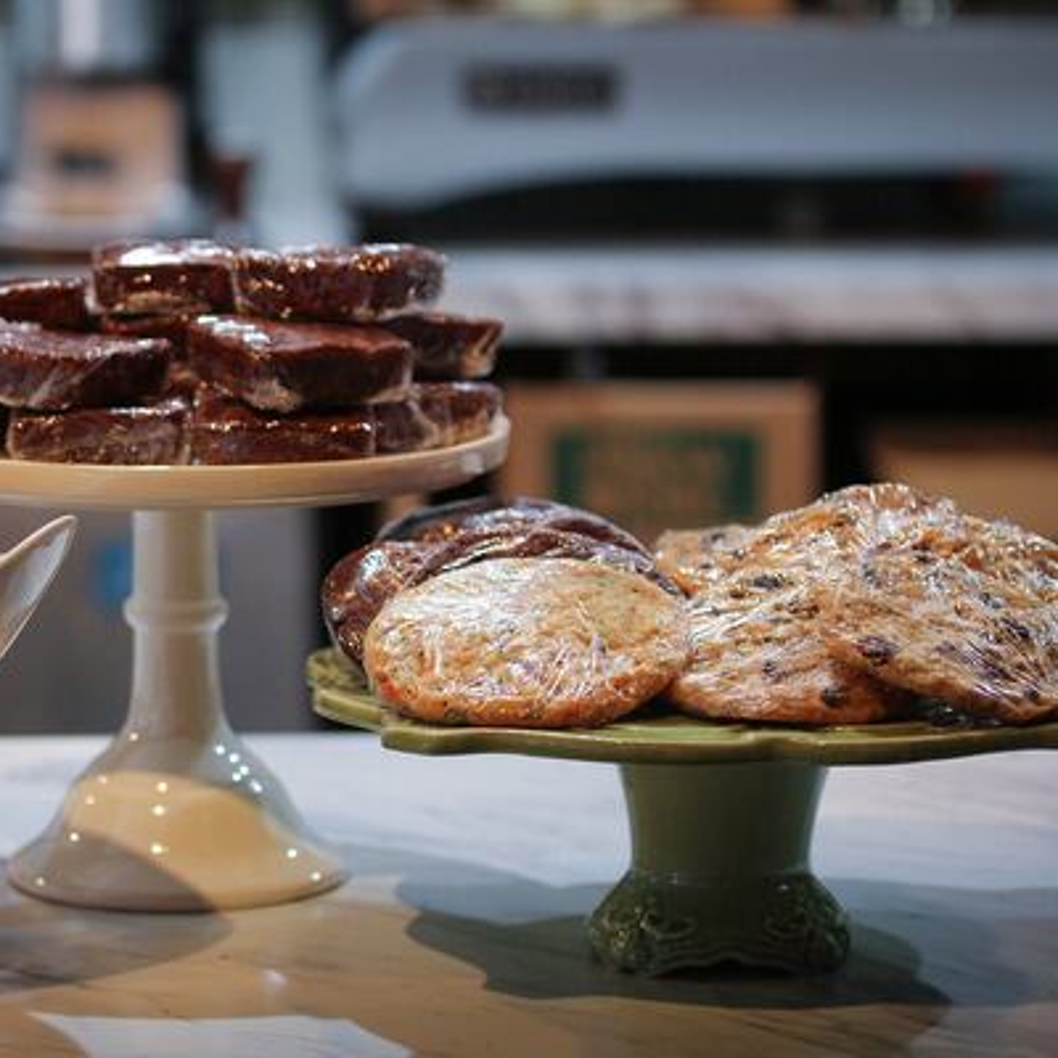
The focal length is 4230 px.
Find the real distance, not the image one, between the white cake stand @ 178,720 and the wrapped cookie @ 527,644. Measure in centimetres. 25.8
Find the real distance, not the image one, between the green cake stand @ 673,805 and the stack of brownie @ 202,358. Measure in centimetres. 25.1
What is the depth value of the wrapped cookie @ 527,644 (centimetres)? 145.1
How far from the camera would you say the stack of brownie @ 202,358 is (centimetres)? 160.6
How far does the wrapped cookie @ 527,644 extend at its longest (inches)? 4.3
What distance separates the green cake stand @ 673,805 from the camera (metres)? 1.520
